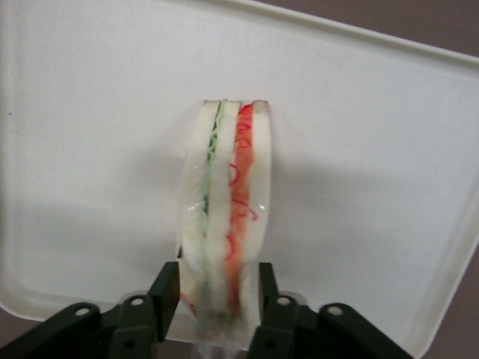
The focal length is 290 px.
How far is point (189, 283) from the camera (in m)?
0.158
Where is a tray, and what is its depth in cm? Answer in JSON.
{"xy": [374, 134], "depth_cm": 21.6}
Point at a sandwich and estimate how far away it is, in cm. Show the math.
Pixel: (226, 217)
Edge pixels: (177, 226), (264, 231)
Size in the image = sqrt((264 - 177)^2 + (231 - 226)^2) = 87 px
Actual size ≈ 4.8 cm
Distance = focal length * actual size / size in the image = 290 * 4.8 / 87 = 16.0 cm
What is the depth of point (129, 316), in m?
0.106
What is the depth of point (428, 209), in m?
0.234
